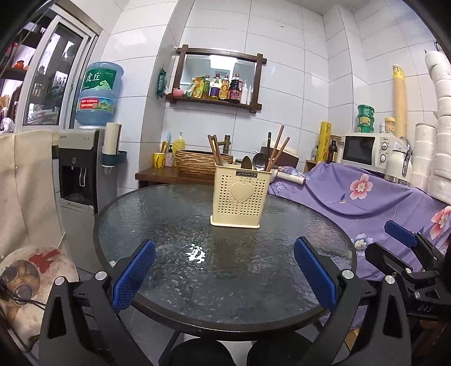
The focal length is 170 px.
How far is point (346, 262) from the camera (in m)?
0.30
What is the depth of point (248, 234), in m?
0.42
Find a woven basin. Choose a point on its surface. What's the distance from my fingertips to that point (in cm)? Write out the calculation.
Where the fingertips would meet: at (224, 234), depth ≈ 13.1 cm
Woven basin: at (191, 162), depth ≈ 98.1 cm
Forward = object depth - fingertip depth = 98.1 - 13.1 = 85.0 cm
Right of the fingertips ≈ -19.3 cm
Down from the fingertips ≈ -19.3 cm
Total distance = √(forward² + right² + down²) = √(85.0² + (-19.3)² + (-19.3)²) = 89.3 cm
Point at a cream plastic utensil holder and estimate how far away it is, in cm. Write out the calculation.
Pixel: (240, 192)
Opposite edges: (237, 227), (243, 168)
Span in pixels = √((243 - 237)² + (227 - 168)²) = 59 px
Actual span ≈ 15.3 cm
Depth = focal length × actual span / span in pixels = 170 × 15.3 / 59 = 44.1 cm
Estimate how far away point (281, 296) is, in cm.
22.0
